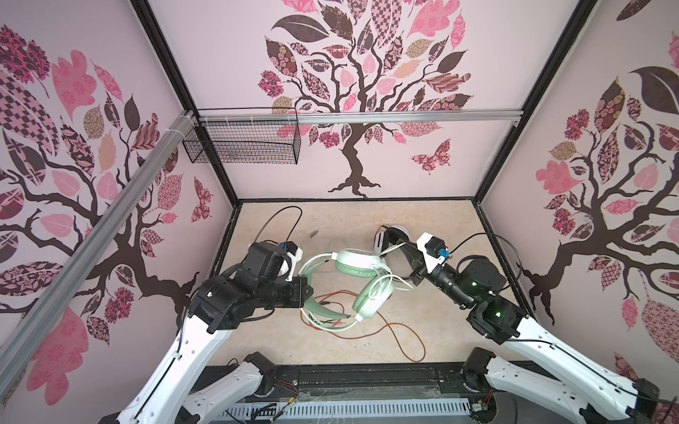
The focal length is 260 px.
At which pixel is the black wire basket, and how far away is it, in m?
(245, 136), 0.962 m
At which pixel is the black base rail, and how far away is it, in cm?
(291, 381), 75.2 cm
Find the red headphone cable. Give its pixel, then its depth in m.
(388, 326), 0.862 m
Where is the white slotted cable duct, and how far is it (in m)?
(344, 408), 0.718 m
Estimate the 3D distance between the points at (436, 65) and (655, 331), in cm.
88.7
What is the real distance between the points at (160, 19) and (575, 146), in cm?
125.1
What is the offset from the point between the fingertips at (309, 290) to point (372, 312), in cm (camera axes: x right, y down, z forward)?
14.7, 1.1, -13.0
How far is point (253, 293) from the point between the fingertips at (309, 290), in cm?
22.0
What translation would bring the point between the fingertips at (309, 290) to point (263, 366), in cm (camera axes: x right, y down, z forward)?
-11.8, 19.4, -0.3
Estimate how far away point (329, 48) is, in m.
0.78
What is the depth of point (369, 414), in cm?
71.3
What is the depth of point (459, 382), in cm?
74.5
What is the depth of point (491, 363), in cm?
64.6
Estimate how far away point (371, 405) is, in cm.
72.3
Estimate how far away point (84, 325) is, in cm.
55.3
